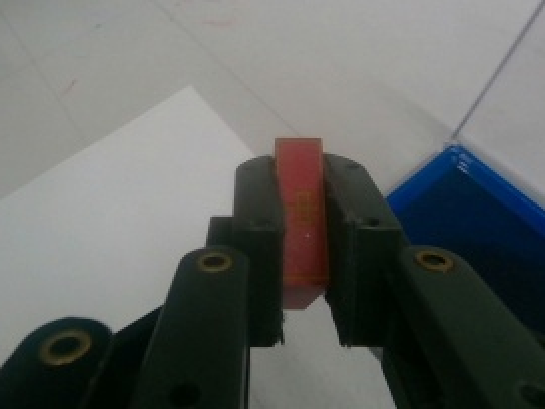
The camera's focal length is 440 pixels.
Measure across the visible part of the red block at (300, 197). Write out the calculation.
Actual size ≈ 3.9 cm
Endpoints: (298, 138), (305, 306)
Size in pixels = √((305 − 298)² + (306 − 138)²) = 168 px
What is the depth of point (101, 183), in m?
0.226
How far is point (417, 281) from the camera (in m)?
0.065
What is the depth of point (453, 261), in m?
0.071
